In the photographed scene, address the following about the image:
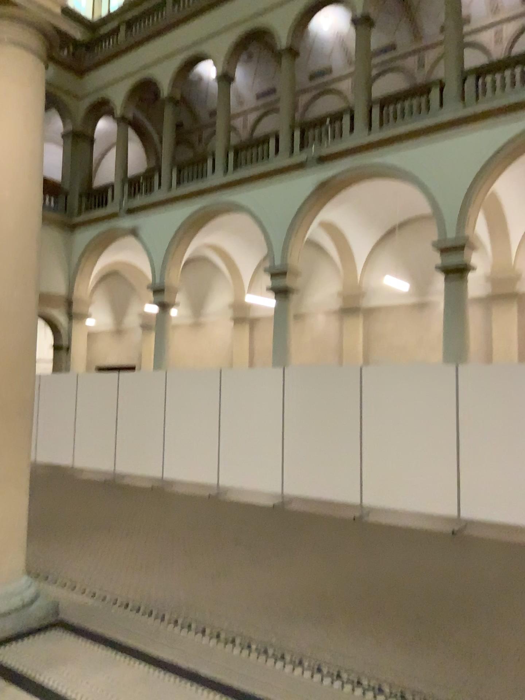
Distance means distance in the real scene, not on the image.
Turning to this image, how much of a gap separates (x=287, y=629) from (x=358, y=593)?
0.68m

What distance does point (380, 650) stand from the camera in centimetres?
359

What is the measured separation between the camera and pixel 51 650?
347cm

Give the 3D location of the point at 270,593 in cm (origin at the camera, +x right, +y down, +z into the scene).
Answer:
(5, 179, 427)

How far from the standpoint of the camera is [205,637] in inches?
147

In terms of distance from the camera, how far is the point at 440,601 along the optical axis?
13.4 feet

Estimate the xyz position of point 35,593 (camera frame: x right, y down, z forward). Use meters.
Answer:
(-1.48, 1.60, 3.81)

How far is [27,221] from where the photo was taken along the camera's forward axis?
4.04 m

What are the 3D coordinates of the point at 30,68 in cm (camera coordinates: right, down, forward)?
(-165, -198, 414)

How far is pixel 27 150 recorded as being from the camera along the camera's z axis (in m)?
4.05

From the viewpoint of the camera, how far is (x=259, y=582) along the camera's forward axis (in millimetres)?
4438

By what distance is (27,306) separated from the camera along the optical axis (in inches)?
157

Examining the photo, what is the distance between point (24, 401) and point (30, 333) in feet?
1.53

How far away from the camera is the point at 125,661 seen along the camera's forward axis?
3467 millimetres
